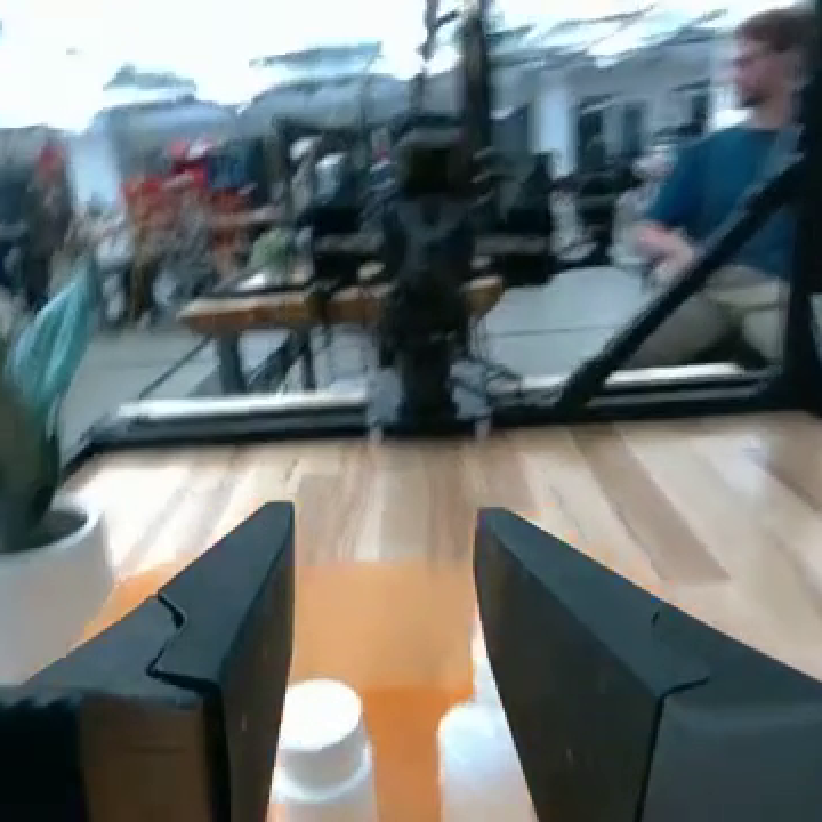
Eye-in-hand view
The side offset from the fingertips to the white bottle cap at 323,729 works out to 1.2 centimeters to the left.
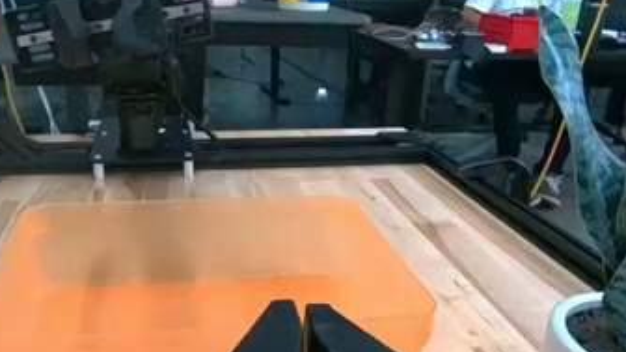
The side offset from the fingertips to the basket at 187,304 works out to 5.9 centimeters to the left.
